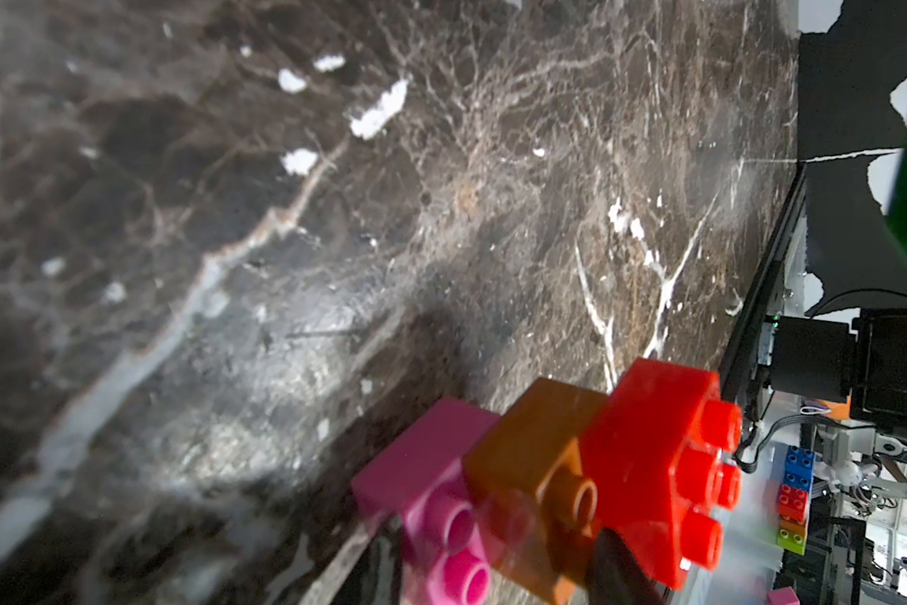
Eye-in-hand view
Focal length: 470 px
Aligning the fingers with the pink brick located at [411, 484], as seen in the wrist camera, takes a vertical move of 0.01 metres up.
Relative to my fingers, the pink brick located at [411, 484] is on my left.
